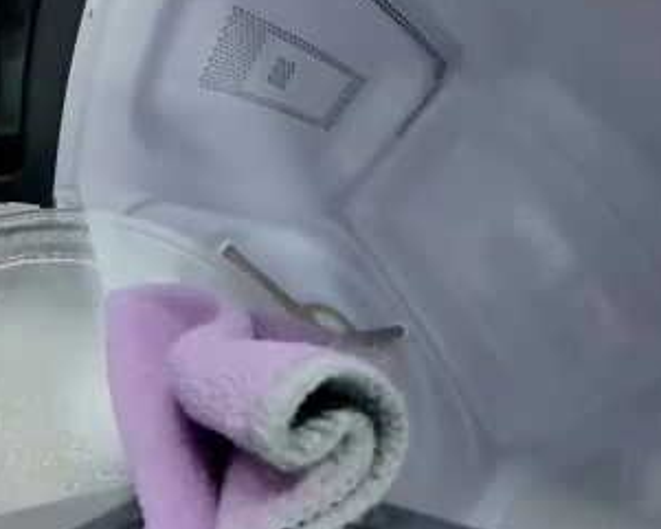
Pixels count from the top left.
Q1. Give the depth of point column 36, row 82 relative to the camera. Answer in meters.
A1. 0.120 m

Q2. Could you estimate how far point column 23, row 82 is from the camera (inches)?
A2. 4.5 in

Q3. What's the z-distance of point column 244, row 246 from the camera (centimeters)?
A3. 22.9 cm

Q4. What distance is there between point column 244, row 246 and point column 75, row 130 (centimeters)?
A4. 13.1 cm

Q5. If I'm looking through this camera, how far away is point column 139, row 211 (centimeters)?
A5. 18.3 cm

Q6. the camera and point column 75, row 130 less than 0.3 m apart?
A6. yes

